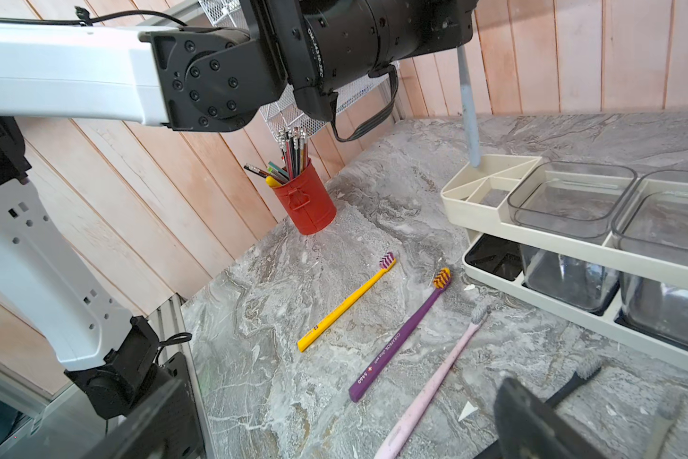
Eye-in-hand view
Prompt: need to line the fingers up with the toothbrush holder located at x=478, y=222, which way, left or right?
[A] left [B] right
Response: [B] right

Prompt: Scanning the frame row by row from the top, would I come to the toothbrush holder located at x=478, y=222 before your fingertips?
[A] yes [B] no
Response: [A] yes

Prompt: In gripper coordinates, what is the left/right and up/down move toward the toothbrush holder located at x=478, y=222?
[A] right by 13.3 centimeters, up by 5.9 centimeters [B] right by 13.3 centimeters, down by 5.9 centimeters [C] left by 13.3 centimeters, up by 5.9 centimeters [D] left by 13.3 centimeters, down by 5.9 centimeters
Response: [B] right by 13.3 centimeters, down by 5.9 centimeters

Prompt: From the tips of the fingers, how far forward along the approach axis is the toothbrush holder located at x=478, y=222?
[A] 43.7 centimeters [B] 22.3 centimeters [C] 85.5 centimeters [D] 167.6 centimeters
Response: [B] 22.3 centimeters

